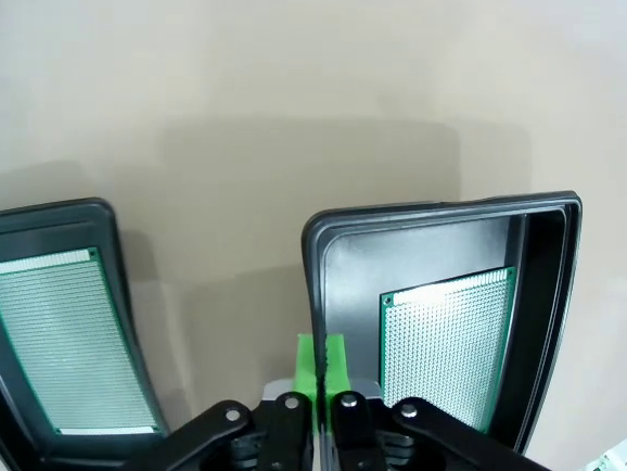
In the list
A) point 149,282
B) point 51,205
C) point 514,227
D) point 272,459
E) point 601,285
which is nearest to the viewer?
point 272,459

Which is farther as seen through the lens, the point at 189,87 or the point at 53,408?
the point at 53,408

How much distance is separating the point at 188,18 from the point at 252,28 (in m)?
0.031

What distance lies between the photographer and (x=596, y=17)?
0.197 metres

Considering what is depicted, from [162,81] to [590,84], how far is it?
10.58 inches

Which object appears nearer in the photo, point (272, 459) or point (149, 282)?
point (272, 459)

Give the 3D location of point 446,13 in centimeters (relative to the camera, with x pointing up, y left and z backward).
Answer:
(12.0, -7.1, -18.0)

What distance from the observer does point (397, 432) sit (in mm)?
98

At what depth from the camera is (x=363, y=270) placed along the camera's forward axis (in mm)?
152

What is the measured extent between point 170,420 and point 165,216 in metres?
0.127

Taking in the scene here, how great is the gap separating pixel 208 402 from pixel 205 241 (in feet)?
0.324

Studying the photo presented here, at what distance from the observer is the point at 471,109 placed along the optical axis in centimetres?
19.7

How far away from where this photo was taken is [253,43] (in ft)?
0.549

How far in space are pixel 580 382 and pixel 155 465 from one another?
0.367m

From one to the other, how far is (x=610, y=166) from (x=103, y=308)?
1.137 feet

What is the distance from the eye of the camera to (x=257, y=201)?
7.39 inches

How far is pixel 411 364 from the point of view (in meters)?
0.169

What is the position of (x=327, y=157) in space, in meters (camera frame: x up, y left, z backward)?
(0.038, -0.007, -0.189)

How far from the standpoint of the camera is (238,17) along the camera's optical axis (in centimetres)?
16.3

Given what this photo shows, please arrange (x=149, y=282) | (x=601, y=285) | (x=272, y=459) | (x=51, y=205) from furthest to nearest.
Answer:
(x=601, y=285) → (x=149, y=282) → (x=51, y=205) → (x=272, y=459)

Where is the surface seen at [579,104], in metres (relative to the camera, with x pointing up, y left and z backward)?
(0.089, -0.180, -0.211)

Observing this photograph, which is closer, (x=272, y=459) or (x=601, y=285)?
(x=272, y=459)

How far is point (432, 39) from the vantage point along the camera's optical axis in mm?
183
